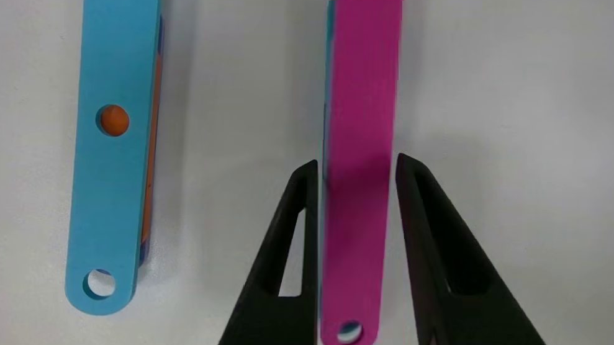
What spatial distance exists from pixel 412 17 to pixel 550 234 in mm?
94

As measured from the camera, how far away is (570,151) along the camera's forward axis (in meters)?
0.144

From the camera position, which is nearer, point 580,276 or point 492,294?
point 492,294

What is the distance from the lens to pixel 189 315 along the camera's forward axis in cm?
14.2

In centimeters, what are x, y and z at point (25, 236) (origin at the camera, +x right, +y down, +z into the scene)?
(-9.2, 2.1, 13.5)

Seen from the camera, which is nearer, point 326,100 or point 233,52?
point 233,52

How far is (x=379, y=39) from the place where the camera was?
0.127 meters

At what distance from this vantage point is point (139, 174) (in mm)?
125

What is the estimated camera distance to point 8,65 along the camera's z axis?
0.426 ft

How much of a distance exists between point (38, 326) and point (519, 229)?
172 mm

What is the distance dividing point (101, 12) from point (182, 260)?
0.263ft

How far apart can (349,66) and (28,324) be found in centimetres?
13.9

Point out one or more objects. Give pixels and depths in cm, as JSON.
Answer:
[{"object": "white table", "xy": [546, 116], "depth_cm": 14.2}, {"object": "flat pink holed strip", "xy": [360, 147], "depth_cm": 15.2}]

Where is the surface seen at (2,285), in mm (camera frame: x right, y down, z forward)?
(-100, 37, 136)

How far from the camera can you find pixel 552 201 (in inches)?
5.70

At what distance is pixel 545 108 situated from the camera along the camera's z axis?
5.59 inches

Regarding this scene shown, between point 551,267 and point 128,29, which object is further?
point 551,267

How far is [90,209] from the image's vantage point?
0.409ft
